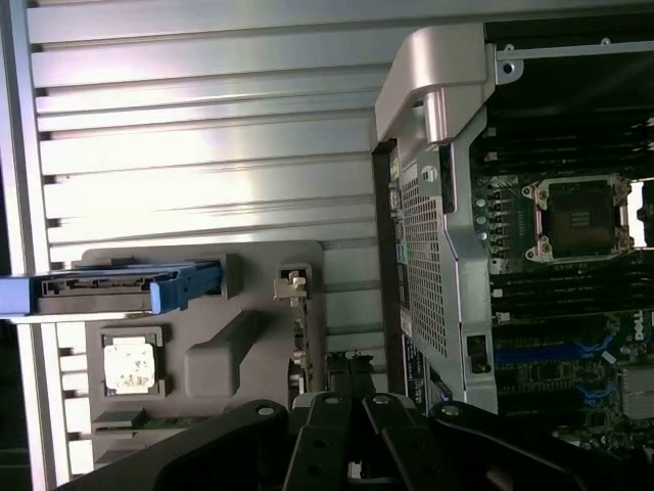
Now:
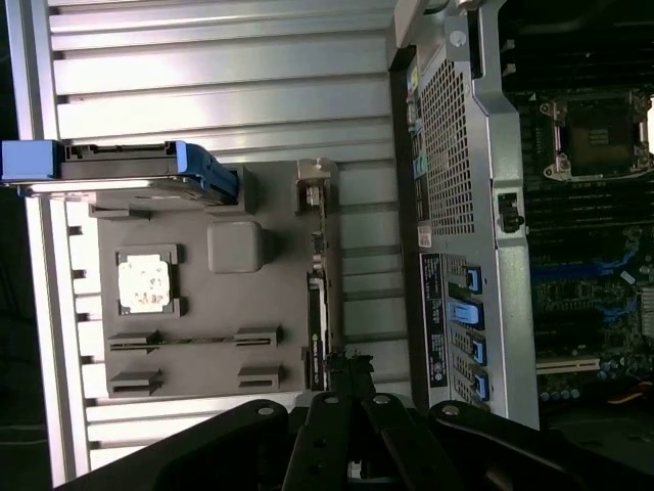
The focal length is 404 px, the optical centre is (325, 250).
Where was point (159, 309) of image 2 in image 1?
[145, 391]
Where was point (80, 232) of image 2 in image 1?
hidden
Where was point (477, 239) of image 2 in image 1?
[449, 366]
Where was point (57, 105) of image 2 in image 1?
[44, 186]
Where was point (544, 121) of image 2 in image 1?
[526, 204]
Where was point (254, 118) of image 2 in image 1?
[243, 197]
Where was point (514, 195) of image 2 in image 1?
[483, 337]
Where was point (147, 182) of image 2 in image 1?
[123, 315]
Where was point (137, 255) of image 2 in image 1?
[122, 337]
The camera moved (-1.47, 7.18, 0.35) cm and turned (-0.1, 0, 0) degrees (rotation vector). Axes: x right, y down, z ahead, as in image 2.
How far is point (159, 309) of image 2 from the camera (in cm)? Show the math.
In image 1: (145, 391)
Lens distortion: small
With the camera's turn undone = (145, 391) rotated by (0.1, 0, 0) degrees = (145, 390)
Parallax in y = 390 - 309 = 81 px
Pixels from centre = 390 - 250 = 140 px
Depth = (focal length * move down - pixels from centre * move ahead) / parallax = (404 * 7.18 - 140 * 0.35) / 81 = (2900.72 - 49) / 81 = 2851.72 / 81 = 35.2 cm
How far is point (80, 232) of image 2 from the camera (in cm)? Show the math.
In image 1: hidden, so can't triangulate
Estimated depth ~ 36.7 cm
